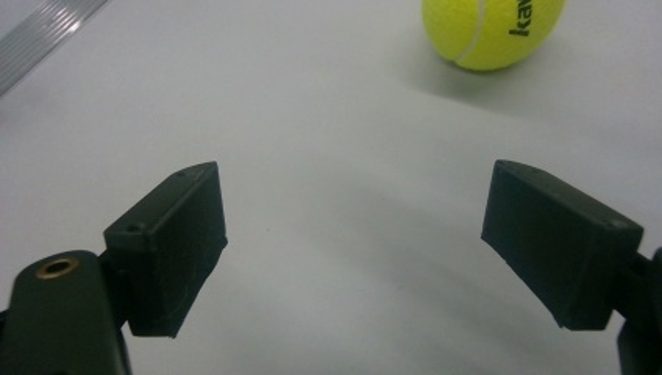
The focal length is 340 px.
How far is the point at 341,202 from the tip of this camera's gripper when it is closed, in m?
0.064

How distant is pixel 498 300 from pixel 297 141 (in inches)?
5.19

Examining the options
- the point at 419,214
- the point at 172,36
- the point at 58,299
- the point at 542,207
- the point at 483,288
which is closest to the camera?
the point at 58,299

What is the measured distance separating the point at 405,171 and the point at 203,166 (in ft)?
0.363

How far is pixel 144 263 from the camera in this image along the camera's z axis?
0.066m

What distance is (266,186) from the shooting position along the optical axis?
0.193 metres

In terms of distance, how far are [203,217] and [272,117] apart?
141mm

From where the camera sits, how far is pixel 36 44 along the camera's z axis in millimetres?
338

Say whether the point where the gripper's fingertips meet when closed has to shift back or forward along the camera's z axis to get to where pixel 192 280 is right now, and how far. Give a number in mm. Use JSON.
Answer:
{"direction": "back", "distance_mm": 32}

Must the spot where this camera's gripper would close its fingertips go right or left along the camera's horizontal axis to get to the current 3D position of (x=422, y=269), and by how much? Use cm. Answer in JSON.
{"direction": "right", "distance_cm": 3.2}

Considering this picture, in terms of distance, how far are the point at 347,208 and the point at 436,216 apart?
0.044 metres

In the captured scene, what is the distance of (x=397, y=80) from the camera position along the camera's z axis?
205mm

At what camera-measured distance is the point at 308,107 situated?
21.3cm

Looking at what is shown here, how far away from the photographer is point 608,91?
0.167 m

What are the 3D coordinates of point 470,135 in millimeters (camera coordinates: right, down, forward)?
(73, -27, 175)

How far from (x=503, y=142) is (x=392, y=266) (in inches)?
3.28

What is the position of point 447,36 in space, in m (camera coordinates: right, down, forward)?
(0.057, -0.073, 0.164)

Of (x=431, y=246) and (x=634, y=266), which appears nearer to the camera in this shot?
(x=634, y=266)

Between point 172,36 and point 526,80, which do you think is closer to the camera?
point 526,80

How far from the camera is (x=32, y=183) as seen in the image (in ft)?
0.801

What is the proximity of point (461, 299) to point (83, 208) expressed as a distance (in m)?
0.232

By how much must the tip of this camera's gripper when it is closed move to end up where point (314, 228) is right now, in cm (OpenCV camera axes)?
(-1.7, 1.5, 6.0)

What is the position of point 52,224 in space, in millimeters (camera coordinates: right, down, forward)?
(-182, 24, 220)

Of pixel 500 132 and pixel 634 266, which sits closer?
pixel 634 266

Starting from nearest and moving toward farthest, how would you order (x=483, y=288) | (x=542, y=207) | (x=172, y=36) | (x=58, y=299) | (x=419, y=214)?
(x=58, y=299), (x=542, y=207), (x=483, y=288), (x=419, y=214), (x=172, y=36)

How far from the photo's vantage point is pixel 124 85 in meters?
0.274

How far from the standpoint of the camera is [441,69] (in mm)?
201
